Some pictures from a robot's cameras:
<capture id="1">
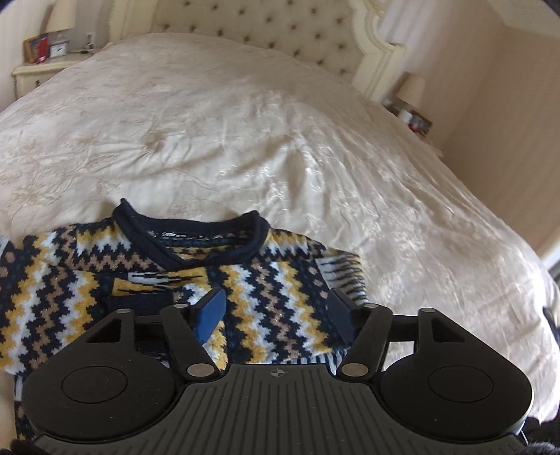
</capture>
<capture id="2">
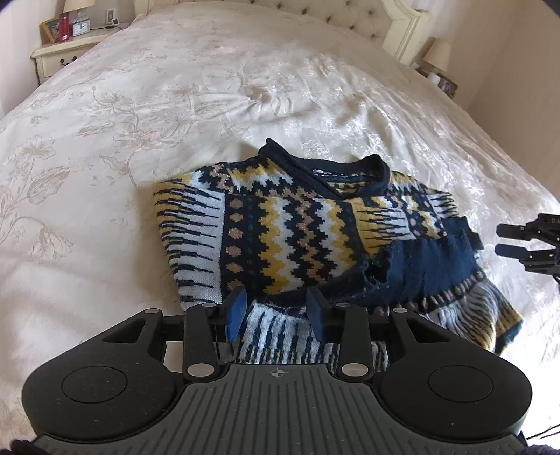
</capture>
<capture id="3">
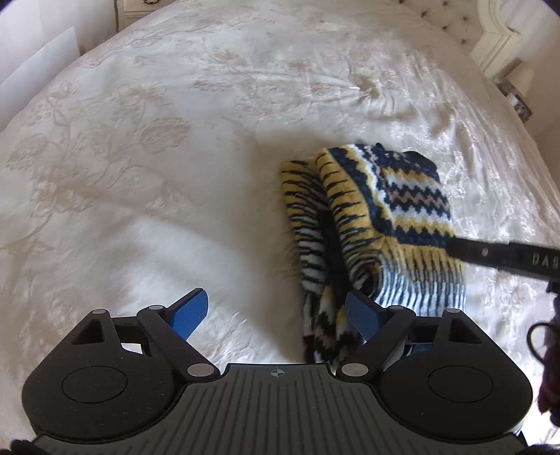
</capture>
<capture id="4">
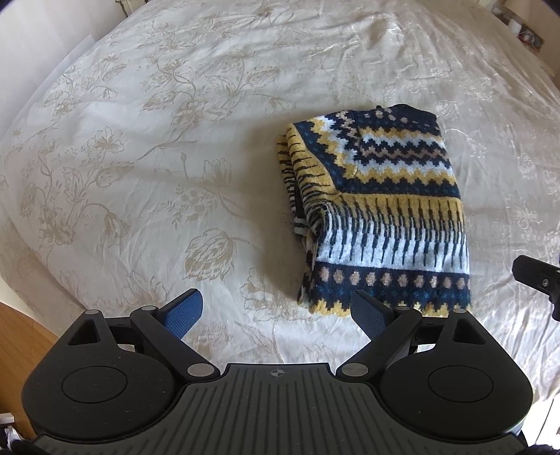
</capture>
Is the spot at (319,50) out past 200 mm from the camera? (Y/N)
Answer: Y.
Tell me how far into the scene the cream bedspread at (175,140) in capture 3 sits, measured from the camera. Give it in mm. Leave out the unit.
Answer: 247
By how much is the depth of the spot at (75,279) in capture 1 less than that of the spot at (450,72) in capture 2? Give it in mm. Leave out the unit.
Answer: 1255
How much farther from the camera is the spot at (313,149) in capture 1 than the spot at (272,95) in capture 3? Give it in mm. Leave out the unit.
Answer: 302
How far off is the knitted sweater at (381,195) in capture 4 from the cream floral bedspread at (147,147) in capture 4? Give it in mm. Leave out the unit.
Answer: 315
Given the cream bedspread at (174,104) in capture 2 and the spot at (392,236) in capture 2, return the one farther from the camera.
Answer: cream bedspread at (174,104) in capture 2
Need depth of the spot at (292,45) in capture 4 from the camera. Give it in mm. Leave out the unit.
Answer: 412
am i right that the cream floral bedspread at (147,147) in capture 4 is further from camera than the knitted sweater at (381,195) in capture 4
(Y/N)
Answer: Y.
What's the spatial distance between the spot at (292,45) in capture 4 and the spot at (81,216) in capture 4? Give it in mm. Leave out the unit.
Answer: 473
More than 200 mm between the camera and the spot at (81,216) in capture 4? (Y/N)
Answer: Y.
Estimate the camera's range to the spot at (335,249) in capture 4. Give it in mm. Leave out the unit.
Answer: 230
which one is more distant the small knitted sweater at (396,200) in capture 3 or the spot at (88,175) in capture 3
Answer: small knitted sweater at (396,200) in capture 3
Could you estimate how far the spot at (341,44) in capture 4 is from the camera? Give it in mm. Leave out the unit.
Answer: 419
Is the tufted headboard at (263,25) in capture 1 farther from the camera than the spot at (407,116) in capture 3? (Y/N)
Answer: Y.
